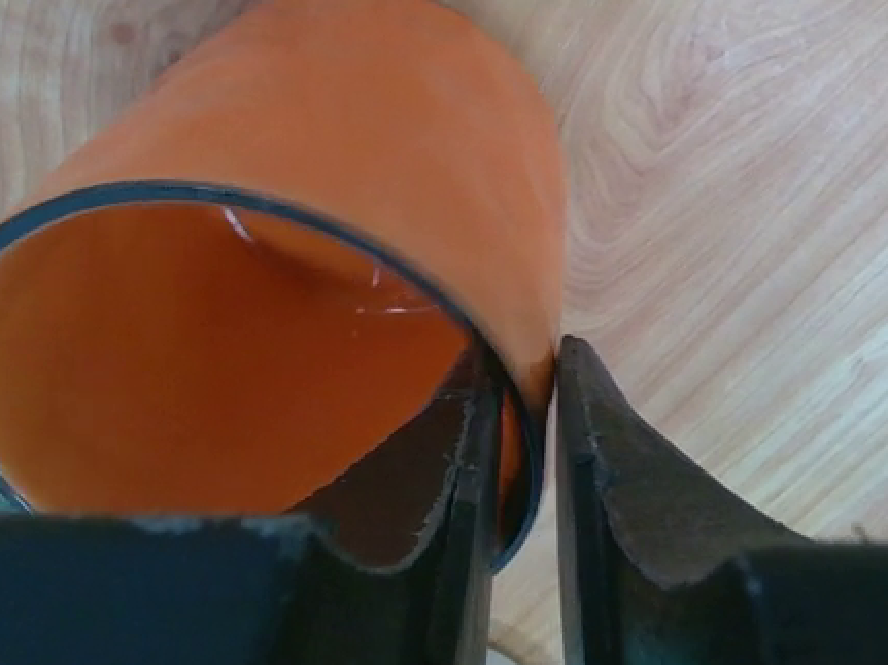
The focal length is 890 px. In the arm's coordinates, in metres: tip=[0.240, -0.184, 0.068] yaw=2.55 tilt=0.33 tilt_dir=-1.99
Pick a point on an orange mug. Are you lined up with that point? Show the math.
Orange mug: at (215, 316)
Where the gripper would land: (544, 203)
Gap right in the picture ~ -0.065 m
Gap up in the picture ~ -0.015 m
Picture right, in the arm's axes = (cos(yaw), sin(yaw)) = (cos(2.55), sin(2.55)) = (-0.830, 0.558)
Picture up, in the arm's axes = (-sin(yaw), cos(yaw)) = (-0.558, -0.830)
Move = gap right * picture right + gap up * picture up = -0.065 * (-0.830, 0.558) + (-0.015) * (-0.558, -0.830) = (0.062, -0.024) m
New position = tip + move = (0.240, -0.184) + (0.062, -0.024) = (0.302, -0.208) m
Distance to move = sqrt(0.062**2 + (-0.024)**2) = 0.066 m
Lined up (within 0.02 m)? 0.066 >= 0.02, so no
